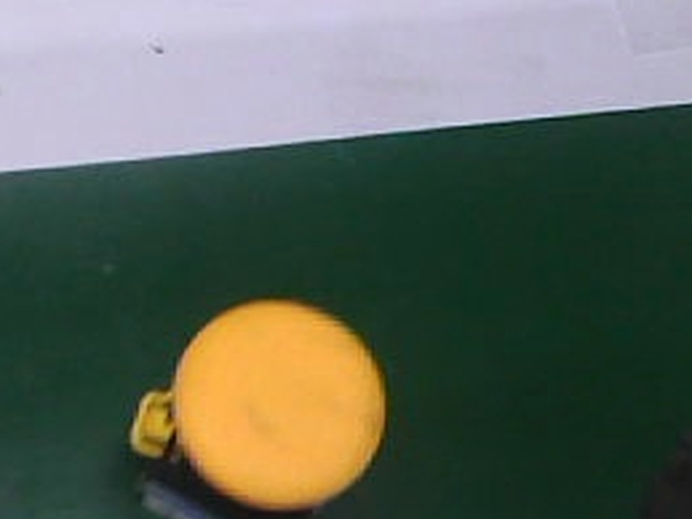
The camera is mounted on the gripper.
Depth to the yellow button @ (x=279, y=407), please. Use meters. -> 0.255
What distance separates point (x=402, y=153) from the camera, in meters? -> 0.340
Assess if point (x=346, y=250) is at a larger distance from the camera than point (x=658, y=68). -> No
